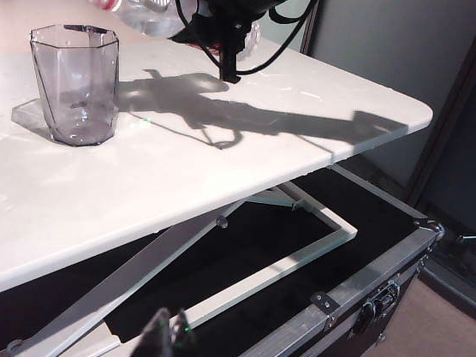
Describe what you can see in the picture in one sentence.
A clear, grey-tinted cup stands on a white tabletop with folding legs, above a black case with metal edges, while a dark device and some clear plastic appear at the top and cast shadows on the table.
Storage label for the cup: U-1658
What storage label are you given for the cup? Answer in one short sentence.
The storage label for the cup is U-1658.
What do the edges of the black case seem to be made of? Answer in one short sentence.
They seem to be made of metal.
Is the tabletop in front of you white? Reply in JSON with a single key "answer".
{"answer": "yes"}
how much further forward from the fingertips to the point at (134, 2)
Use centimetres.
~35.3 centimetres.
